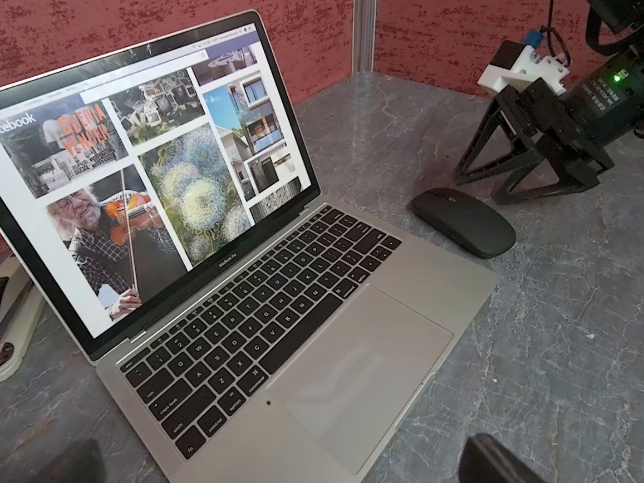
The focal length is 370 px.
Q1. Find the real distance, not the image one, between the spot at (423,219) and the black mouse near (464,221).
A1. 4.3 centimeters.

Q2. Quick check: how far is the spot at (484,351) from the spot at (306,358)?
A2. 14.5 centimeters.

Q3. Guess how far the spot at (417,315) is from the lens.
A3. 33.7 centimeters.

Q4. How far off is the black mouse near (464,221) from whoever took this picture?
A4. 41.5 centimeters.

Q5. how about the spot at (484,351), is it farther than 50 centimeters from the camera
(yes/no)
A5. No.

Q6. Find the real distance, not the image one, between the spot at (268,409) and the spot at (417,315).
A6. 14.8 centimeters.

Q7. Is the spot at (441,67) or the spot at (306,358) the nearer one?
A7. The spot at (306,358).

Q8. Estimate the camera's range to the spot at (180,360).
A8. 30.4 centimeters.

